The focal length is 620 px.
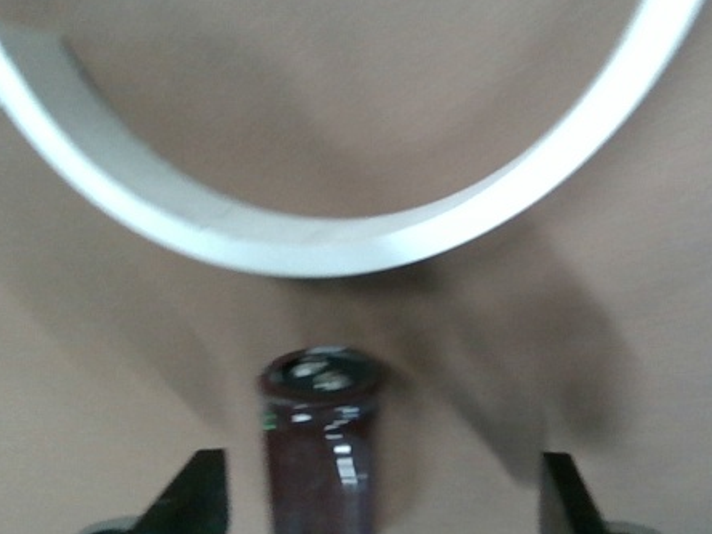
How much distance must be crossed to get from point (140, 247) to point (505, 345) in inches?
3.97

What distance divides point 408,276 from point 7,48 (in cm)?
10.3

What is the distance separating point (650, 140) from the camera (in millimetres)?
125

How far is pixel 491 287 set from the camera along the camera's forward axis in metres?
0.146

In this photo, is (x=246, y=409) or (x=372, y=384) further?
(x=246, y=409)

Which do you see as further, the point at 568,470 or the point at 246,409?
the point at 246,409

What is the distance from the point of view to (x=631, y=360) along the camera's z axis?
5.50 inches

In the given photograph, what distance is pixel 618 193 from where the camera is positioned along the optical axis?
130mm

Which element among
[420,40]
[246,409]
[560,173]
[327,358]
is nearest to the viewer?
[560,173]

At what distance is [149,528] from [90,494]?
99 mm

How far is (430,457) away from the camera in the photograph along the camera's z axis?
0.541 ft

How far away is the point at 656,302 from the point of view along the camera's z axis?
13.4cm

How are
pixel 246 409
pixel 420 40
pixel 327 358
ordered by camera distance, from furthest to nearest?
1. pixel 246 409
2. pixel 327 358
3. pixel 420 40

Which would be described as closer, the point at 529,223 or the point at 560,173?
the point at 560,173

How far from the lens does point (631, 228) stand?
0.431ft

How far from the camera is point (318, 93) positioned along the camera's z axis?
14.6cm

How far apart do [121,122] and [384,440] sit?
0.353 feet

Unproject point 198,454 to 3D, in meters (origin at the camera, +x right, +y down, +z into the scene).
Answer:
(-0.037, 0.045, 0.154)

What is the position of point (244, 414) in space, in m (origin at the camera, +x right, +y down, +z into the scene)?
(-0.031, 0.042, 0.180)

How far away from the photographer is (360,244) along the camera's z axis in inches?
5.05

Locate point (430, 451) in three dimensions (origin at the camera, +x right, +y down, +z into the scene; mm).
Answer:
(20, 49, 164)

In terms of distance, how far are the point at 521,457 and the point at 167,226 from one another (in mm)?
103

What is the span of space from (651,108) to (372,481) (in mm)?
107
